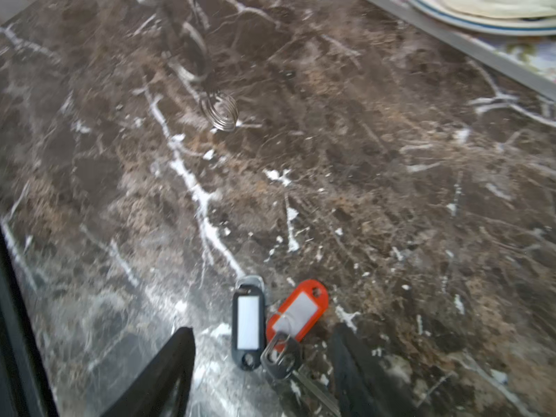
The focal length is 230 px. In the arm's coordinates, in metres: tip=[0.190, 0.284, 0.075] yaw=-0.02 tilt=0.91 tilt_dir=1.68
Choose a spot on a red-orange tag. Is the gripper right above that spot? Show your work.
Red-orange tag: at (304, 306)
Spot straight below the gripper: (275, 331)
Gap right in the picture ≈ 0.020 m
Gap up in the picture ≈ 0.014 m
Picture right, in the arm's axes = (cos(yaw), sin(yaw)) = (cos(-0.02), sin(-0.02)) = (1.000, -0.020)
Picture up, in the arm's axes = (-sin(yaw), cos(yaw)) = (0.020, 1.000)
Move = gap right × picture right + gap up × picture up = 0.020 × (1.000, -0.020) + 0.014 × (0.020, 1.000) = (0.020, 0.014) m
Goal = tip + move = (0.190, 0.284) + (0.020, 0.014) = (0.210, 0.298) m
Length of the move = √(0.020² + 0.014²) = 0.024 m
Lined up (within 0.02 m)? 0.024 ≥ 0.02, so no
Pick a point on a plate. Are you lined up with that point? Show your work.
Plate: at (492, 25)
Spot straight below the gripper: (275, 331)
Gap right in the picture ≈ 0.181 m
Gap up in the picture ≈ 0.201 m
Picture right, in the arm's axes = (cos(yaw), sin(yaw)) = (cos(-0.02), sin(-0.02)) = (1.000, -0.020)
Picture up, in the arm's axes = (-sin(yaw), cos(yaw)) = (0.020, 1.000)
Move = gap right × picture right + gap up × picture up = 0.181 × (1.000, -0.020) + 0.201 × (0.020, 1.000) = (0.185, 0.197) m
Goal = tip + move = (0.190, 0.284) + (0.185, 0.197) = (0.375, 0.481) m
Length of the move = √(0.185² + 0.197²) = 0.270 m
Lined up (within 0.02 m)? 0.270 ≥ 0.02, so no
